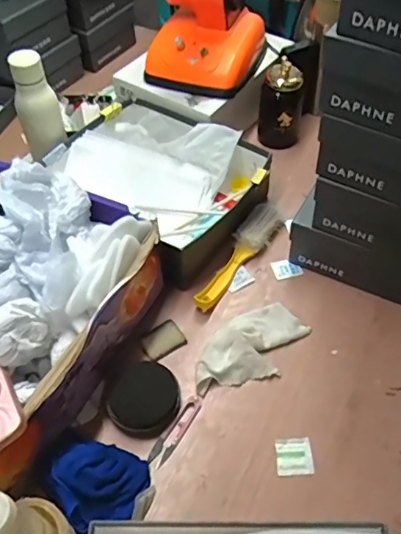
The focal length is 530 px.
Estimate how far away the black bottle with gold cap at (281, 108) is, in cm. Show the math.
Opposite edges: (285, 55), (274, 149)
Actual size across the line of sight ≈ 17.4 cm
Size in the image = √((285 - 274)² + (149 - 55)²) = 95 px
Depth = focal length × actual size / size in the image = 530 × 17.4 / 95 = 97.1 cm
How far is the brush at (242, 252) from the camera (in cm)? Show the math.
Opposite edges: (277, 209), (196, 307)
Actual size across the line of sight ≈ 20.0 cm
Size in the image = √((277 - 196)² + (307 - 209)²) = 127 px
Depth = focal length × actual size / size in the image = 530 × 20.0 / 127 = 83.5 cm
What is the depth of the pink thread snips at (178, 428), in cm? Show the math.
Opposite edges: (199, 396), (151, 464)
Actual size across the line of sight ≈ 10.6 cm
Size in the image = √((199 - 151)² + (464 - 396)²) = 83 px
Depth = focal length × actual size / size in the image = 530 × 10.6 / 83 = 67.7 cm
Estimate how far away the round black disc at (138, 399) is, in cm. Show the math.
Opposite edges: (142, 360), (142, 438)
Actual size across the line of sight ≈ 10.0 cm
Size in the image = 438 - 360 = 78 px
Depth = focal length × actual size / size in the image = 530 × 10.0 / 78 = 67.9 cm
